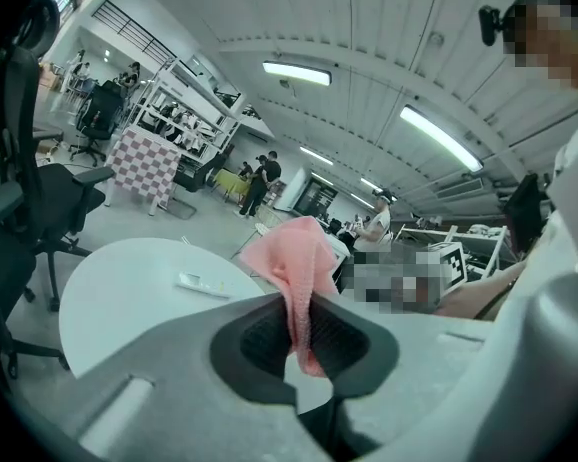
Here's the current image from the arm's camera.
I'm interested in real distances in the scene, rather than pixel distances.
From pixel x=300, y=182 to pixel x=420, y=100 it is three hundred forty-one centimetres.
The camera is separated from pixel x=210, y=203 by two hundred eighty-four centimetres.
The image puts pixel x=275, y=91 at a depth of two hundred fifty-six centimetres.
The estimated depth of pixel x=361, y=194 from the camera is four hundred two centimetres.
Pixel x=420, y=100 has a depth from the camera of one hundred six centimetres.
